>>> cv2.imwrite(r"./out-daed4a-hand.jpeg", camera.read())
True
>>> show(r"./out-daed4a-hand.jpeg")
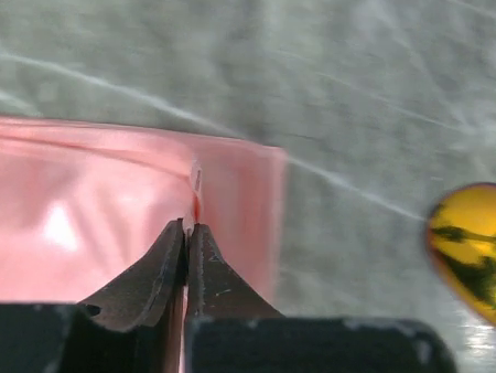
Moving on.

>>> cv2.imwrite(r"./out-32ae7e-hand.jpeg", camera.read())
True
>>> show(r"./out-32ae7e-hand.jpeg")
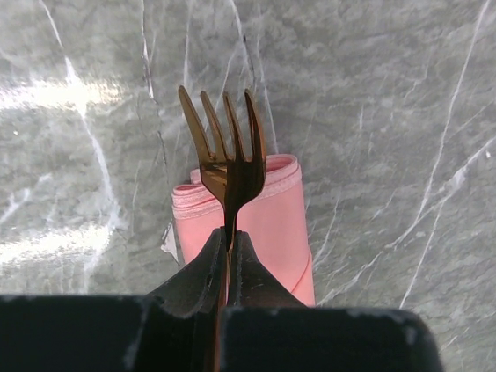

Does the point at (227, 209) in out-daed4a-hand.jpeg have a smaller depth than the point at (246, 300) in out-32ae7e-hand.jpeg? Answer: nope
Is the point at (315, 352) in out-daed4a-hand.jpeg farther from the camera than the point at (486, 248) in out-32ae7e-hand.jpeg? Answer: nope
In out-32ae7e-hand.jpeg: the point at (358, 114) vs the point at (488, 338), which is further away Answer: point at (488, 338)
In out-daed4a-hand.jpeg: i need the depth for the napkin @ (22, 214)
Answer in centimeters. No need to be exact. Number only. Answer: 20
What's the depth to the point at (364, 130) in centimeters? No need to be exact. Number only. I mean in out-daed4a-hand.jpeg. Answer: 17
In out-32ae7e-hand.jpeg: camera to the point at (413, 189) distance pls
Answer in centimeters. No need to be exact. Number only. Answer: 27
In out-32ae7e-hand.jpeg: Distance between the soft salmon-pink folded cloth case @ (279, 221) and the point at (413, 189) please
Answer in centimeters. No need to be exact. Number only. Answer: 12
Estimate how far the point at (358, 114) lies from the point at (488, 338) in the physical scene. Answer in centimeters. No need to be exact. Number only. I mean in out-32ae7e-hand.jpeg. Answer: 29
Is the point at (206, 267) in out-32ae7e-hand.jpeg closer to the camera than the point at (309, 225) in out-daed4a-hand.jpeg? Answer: yep
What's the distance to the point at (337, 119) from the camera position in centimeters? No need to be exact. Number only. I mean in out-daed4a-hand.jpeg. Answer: 17
